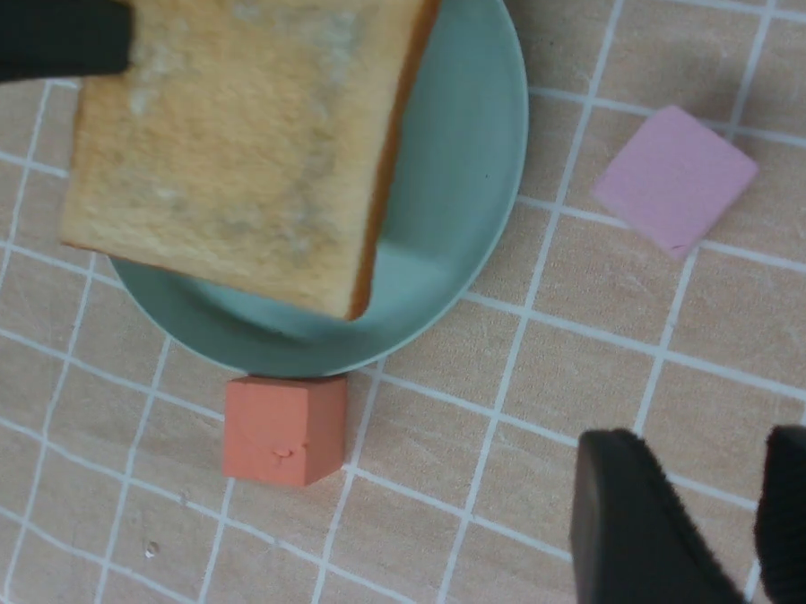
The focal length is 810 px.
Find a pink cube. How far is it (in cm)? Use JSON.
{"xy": [676, 176], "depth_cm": 24.8}
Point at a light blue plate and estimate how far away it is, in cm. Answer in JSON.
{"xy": [258, 336], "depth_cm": 33.0}
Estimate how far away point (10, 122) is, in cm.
38.4
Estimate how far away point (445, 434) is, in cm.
30.8
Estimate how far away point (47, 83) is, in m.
0.377
